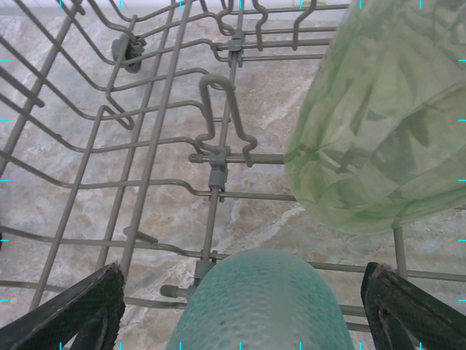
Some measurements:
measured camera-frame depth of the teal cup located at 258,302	0.073 meters
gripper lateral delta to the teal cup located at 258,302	0.004 meters right
